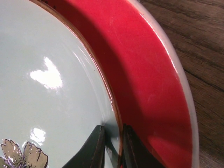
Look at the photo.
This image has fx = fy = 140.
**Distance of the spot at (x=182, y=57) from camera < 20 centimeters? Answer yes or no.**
yes

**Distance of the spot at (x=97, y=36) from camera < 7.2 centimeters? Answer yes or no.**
no

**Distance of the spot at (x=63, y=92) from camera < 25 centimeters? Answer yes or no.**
yes

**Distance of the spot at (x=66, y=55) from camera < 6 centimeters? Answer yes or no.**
no

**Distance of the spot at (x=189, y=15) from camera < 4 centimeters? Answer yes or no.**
no

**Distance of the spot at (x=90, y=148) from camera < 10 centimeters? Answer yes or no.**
yes

